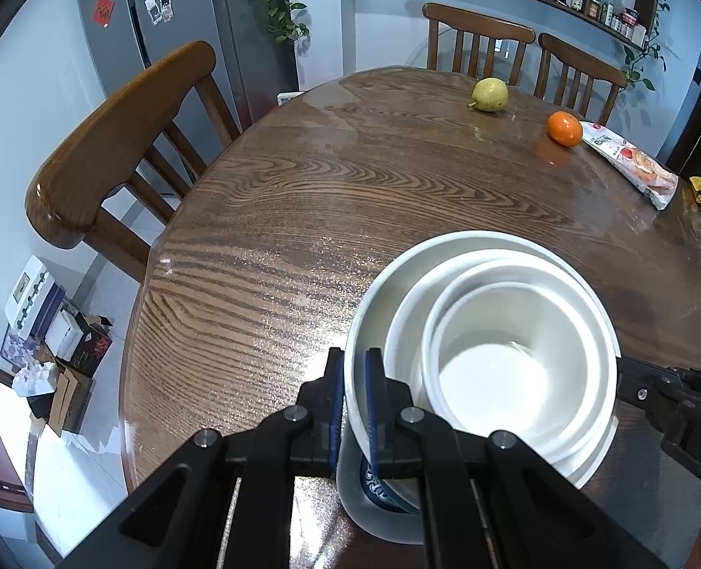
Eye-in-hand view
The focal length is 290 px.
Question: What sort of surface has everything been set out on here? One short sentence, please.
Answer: Everything is set out on a shiny brown wooden table with a curved edge.

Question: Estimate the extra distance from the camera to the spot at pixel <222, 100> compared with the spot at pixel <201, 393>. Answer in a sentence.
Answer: Measured from the camera, the spot at pixel <222, 100> sits behind the spot at pixel <201, 393> by 24.8 cm.

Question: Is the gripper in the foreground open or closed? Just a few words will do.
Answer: Slightly open

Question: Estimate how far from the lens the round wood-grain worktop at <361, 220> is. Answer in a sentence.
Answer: The camera depth at the round wood-grain worktop at <361, 220> is 24.4 cm.

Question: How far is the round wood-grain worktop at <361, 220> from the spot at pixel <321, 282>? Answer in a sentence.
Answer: The straight-line distance between the round wood-grain worktop at <361, 220> and the spot at pixel <321, 282> is 6.8 cm.

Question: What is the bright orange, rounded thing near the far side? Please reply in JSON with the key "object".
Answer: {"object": "an orange citrus fruit"}

